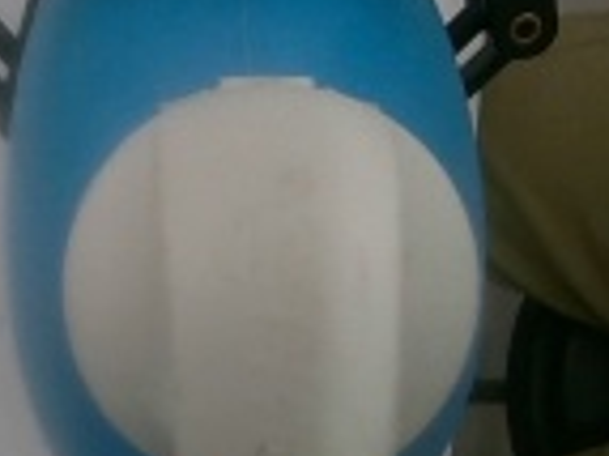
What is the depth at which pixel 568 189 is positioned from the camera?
52.1cm

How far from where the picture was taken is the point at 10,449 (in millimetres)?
332

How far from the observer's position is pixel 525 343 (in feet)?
2.025

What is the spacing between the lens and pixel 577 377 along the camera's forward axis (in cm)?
60.4

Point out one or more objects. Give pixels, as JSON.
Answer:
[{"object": "cap", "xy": [274, 300]}]

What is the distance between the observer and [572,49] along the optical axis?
0.530 meters

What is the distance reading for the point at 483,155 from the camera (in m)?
0.530
